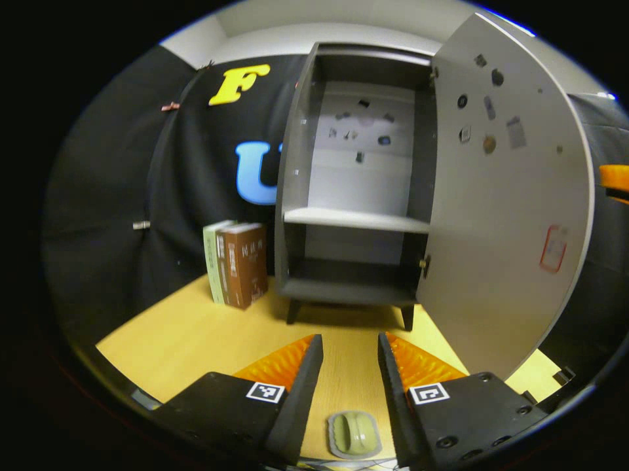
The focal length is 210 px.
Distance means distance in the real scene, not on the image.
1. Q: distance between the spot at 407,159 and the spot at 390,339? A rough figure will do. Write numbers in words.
Seven hundred eighteen millimetres
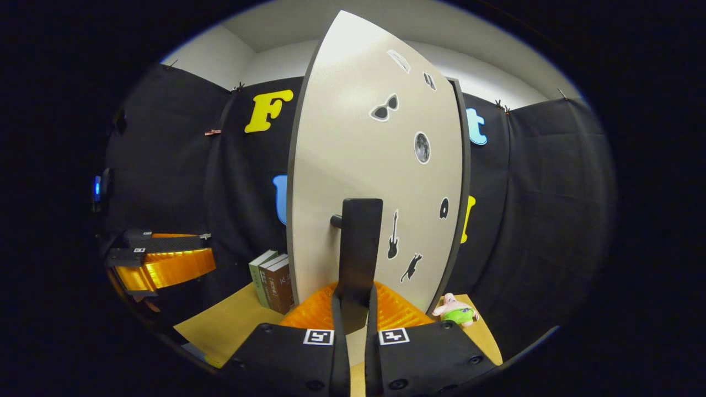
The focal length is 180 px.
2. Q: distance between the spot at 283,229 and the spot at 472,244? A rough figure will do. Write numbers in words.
Eight hundred fifty-two millimetres
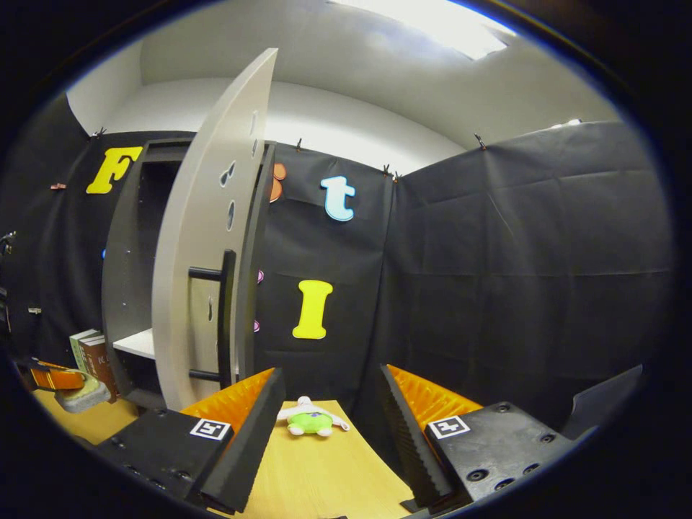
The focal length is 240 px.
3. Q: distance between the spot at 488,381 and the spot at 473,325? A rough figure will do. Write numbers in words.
One hundred ninety-eight millimetres
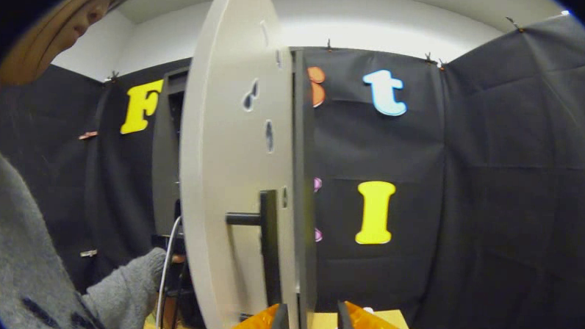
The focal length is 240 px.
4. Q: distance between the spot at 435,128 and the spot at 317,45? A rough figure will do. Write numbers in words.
Five hundred eighty-nine millimetres
